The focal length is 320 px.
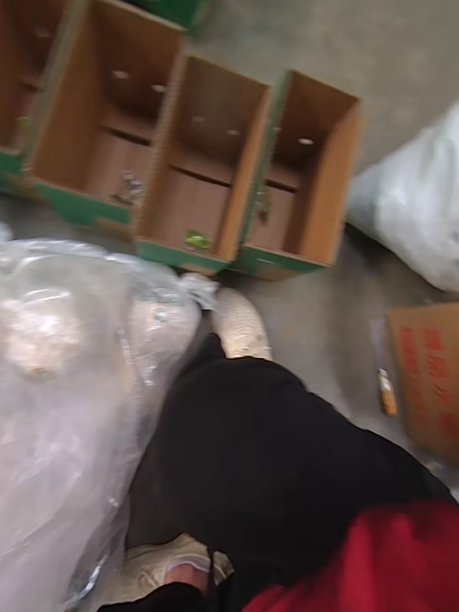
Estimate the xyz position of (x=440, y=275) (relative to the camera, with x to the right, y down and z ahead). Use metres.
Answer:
(0.379, -0.054, 0.573)

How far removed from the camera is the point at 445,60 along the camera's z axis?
2.445ft

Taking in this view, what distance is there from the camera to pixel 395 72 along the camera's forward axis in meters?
0.75

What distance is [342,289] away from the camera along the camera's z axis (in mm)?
687

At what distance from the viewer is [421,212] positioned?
56.0 centimetres

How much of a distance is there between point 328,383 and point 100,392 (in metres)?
0.45

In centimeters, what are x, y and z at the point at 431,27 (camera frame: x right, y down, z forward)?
(48.3, -66.5, 76.5)

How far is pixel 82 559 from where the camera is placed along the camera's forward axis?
1.568 ft

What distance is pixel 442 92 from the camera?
73.7 centimetres

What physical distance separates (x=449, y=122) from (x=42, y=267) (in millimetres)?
659

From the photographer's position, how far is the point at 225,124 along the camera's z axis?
1.850 feet

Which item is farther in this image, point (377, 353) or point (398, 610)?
point (377, 353)

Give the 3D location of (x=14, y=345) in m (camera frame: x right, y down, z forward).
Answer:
(-0.263, 0.048, 0.390)

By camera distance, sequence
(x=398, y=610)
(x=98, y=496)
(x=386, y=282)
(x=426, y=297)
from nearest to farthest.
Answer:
(x=398, y=610)
(x=98, y=496)
(x=426, y=297)
(x=386, y=282)

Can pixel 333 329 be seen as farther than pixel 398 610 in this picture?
Yes

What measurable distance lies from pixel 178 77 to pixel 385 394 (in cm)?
69.0

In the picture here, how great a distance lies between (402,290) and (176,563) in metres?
0.68

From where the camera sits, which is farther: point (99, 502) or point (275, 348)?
point (275, 348)

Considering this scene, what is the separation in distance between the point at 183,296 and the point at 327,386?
361 mm

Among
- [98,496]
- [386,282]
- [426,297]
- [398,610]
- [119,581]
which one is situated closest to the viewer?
[398,610]

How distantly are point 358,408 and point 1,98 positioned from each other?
35.05 inches

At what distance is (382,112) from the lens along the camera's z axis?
741 millimetres

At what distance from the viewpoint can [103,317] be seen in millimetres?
458
